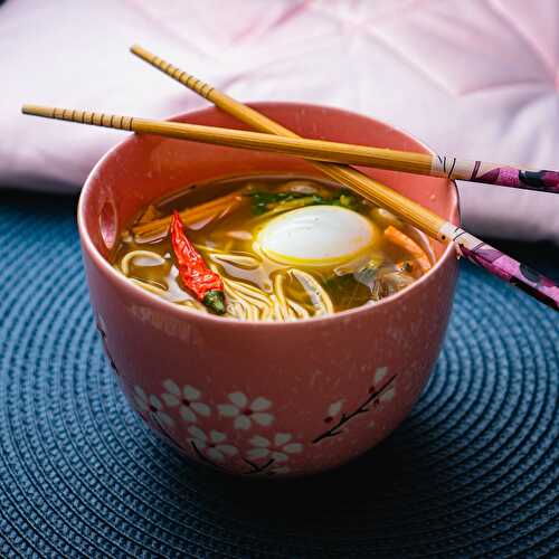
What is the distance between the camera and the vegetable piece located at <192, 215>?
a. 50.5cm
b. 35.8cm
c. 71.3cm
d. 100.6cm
a
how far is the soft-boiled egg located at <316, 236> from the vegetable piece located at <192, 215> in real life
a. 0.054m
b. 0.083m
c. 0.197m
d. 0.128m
a
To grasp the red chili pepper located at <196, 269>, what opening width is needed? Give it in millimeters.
10mm
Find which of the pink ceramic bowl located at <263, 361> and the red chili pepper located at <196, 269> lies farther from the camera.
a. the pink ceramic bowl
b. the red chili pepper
b
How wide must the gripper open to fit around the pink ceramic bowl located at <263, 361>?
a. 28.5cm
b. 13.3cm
b
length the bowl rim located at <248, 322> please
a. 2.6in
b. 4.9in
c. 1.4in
b
